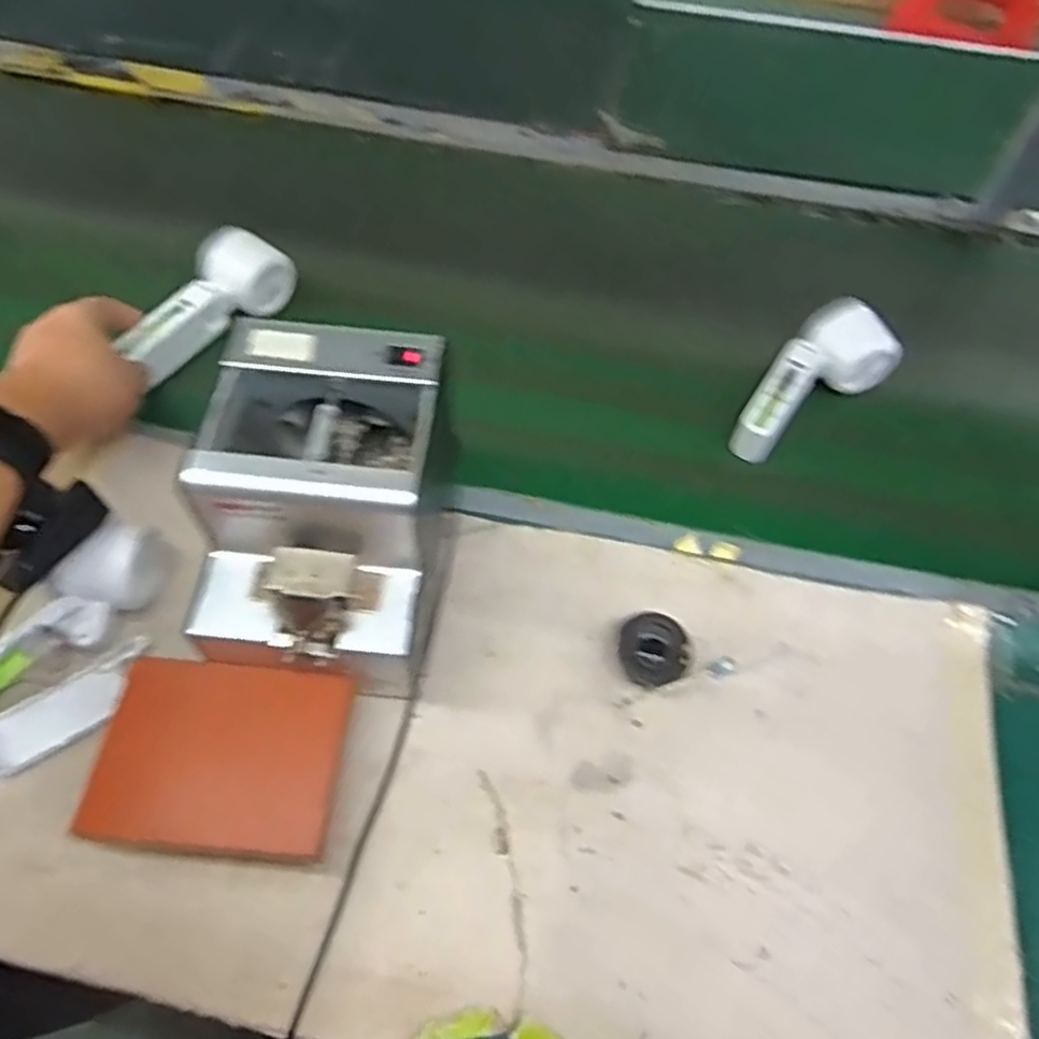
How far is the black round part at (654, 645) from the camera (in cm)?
51.8
